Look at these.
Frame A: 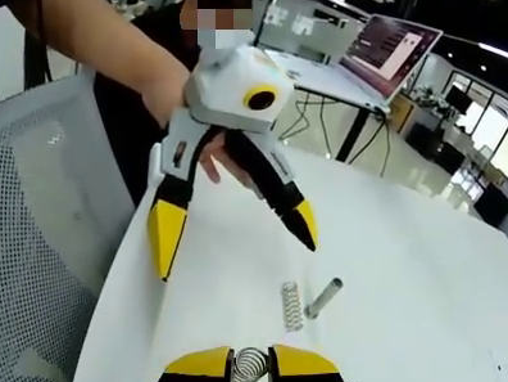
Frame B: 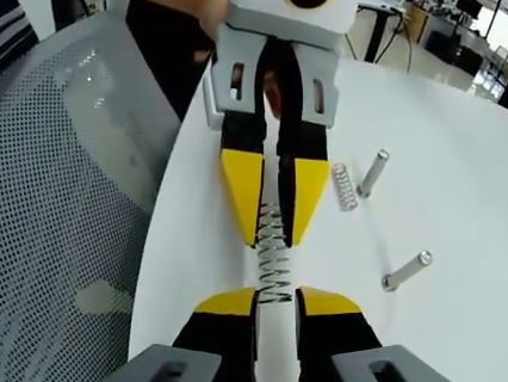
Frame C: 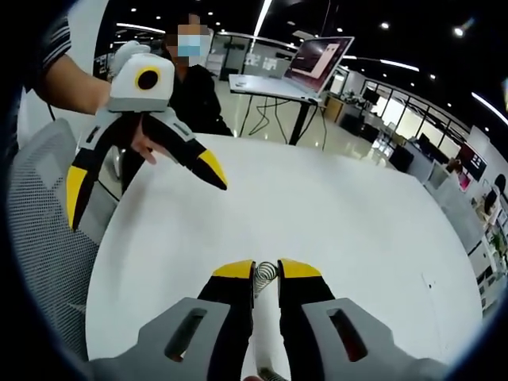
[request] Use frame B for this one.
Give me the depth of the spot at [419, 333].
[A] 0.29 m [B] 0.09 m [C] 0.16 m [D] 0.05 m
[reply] C
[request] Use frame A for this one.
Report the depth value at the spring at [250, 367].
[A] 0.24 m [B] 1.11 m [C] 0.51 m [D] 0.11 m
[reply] D
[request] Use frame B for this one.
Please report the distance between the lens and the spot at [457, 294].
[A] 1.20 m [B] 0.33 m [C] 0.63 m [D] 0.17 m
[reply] D
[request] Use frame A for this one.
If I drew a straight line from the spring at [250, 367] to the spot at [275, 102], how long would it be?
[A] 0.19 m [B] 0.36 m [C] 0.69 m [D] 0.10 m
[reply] A
